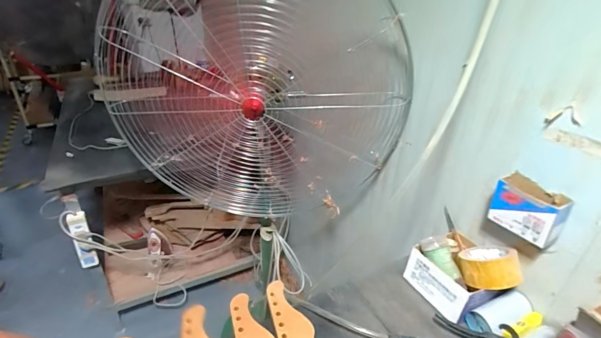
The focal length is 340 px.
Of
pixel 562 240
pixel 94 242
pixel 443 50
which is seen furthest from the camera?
pixel 94 242

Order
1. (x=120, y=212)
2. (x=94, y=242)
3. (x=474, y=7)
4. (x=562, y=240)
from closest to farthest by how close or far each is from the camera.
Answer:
(x=562, y=240) → (x=474, y=7) → (x=94, y=242) → (x=120, y=212)

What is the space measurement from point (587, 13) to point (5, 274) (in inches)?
91.57

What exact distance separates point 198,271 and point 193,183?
843mm

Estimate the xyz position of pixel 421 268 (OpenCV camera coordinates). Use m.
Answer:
(0.260, 0.212, 0.732)

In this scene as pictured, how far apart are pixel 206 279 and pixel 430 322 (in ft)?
4.047

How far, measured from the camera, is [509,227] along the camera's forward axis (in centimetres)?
64.4

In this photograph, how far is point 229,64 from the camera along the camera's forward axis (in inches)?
30.97

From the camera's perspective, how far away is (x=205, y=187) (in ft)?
3.234

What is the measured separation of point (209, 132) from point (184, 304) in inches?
43.81

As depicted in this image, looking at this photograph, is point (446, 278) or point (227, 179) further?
point (227, 179)

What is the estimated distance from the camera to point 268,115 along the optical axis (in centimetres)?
82.7

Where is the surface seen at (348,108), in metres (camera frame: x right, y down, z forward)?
(0.115, -0.148, 0.831)

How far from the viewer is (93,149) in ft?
4.017

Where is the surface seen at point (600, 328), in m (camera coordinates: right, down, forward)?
(0.417, 0.221, 0.476)

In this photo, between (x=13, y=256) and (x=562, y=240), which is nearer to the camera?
(x=562, y=240)

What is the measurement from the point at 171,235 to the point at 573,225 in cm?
157.7

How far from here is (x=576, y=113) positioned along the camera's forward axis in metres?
0.559

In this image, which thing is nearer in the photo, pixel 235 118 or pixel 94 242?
pixel 235 118

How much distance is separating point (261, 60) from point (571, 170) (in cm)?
61.8

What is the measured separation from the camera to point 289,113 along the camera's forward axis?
90.6 centimetres

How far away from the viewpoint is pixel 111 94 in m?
1.608

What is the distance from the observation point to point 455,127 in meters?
0.816
